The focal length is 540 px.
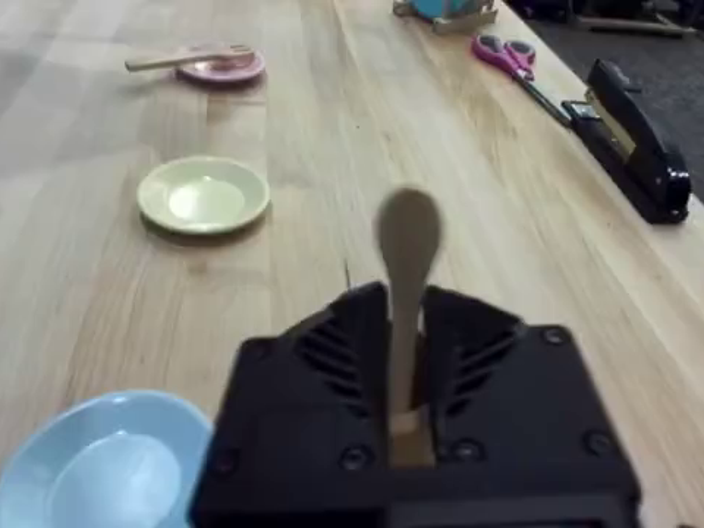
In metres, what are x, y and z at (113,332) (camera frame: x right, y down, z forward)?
(-0.116, 0.033, 0.275)

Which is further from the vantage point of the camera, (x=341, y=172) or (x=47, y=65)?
(x=47, y=65)

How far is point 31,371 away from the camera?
0.254m

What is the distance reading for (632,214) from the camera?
16.00 inches

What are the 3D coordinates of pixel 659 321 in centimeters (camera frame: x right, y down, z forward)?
(19.2, 3.7, 32.1)

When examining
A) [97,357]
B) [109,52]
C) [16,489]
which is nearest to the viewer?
[16,489]

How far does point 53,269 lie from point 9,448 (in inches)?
4.10

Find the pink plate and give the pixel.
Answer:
[220, 68]

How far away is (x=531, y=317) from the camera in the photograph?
0.314 metres

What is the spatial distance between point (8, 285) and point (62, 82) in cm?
23.0

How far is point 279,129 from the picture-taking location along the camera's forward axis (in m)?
0.436

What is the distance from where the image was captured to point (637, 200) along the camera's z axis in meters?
0.412

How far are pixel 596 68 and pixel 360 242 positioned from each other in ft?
1.012

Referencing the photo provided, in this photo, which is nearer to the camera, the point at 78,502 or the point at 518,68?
the point at 78,502

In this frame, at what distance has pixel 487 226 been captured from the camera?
0.373m

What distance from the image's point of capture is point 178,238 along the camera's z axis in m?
0.329

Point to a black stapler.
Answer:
(637, 140)

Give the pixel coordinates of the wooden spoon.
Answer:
[408,242]

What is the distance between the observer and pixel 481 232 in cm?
36.8

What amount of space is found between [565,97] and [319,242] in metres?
0.360

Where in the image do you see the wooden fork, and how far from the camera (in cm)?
(187,60), 47.2 cm
